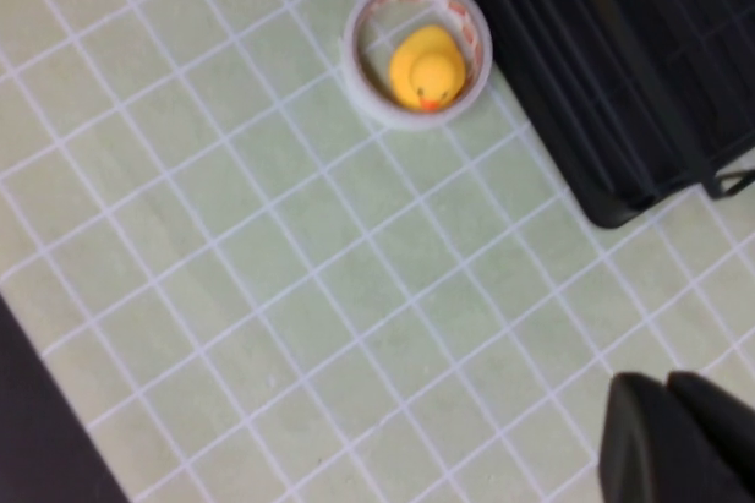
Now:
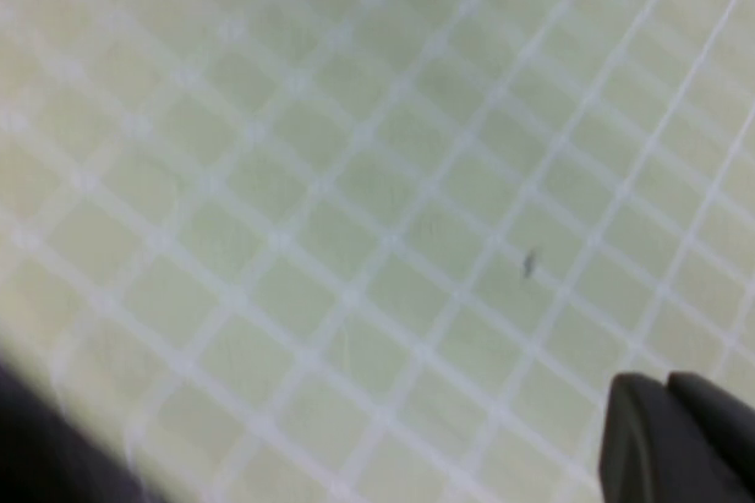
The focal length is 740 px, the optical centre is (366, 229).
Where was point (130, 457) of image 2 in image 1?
out of view
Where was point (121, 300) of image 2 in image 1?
[202, 468]
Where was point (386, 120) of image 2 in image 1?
[486, 352]
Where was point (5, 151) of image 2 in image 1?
[144, 304]
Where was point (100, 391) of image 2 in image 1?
out of view
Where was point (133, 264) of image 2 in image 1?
[221, 437]
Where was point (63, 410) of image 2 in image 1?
out of view
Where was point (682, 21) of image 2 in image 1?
out of view
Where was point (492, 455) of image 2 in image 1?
out of view
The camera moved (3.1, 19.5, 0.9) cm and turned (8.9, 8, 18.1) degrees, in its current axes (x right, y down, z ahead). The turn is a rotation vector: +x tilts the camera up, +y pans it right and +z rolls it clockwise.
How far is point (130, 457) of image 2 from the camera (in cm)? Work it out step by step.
Same point in image 1: out of view, so can't triangulate
Depth by eye ≈ 35.4 cm
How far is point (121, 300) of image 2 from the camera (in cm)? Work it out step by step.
Same point in image 1: (202, 468)
Lens distortion: small
Corrected for the turn = (202, 468) rotated by (-8.9, -8, -18.1) degrees = (187, 675)
Disparity in y = 675 - 300 = 375 px
Pixels from centre = 675 - 229 = 446 px
Depth = (focal length × move down - pixels from centre × move ahead) / disparity = (740 × 19.5 - 446 × 0.9) / 375 = (14430 - 401.4) / 375 = 14028.6 / 375 = 37.4 cm
